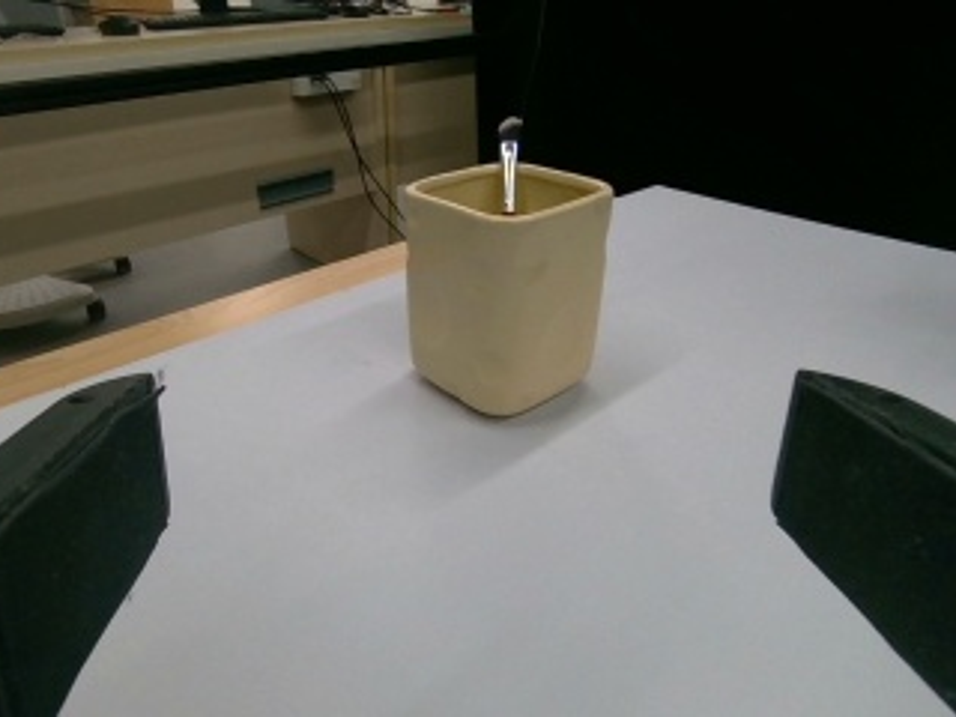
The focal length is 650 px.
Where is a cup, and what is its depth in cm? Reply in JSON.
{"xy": [506, 270], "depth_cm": 28.6}
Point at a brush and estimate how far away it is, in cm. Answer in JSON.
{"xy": [509, 129], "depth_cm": 35.0}
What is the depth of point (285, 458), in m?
0.31
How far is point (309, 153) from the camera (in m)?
1.58
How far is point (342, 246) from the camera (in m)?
2.01
